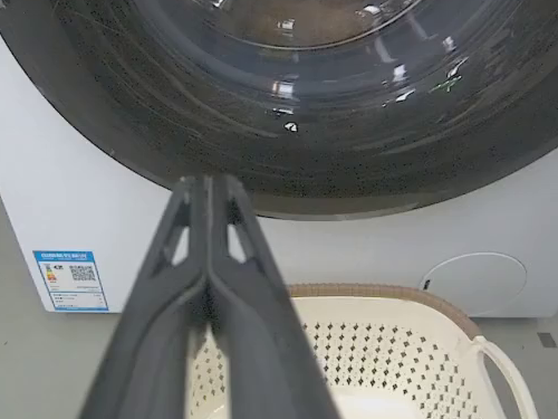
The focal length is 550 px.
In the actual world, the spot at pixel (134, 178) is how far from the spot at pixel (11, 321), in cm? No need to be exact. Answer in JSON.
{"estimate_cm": 32}
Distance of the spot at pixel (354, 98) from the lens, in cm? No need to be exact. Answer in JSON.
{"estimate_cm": 46}
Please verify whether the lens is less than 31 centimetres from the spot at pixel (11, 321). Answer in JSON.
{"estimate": false}
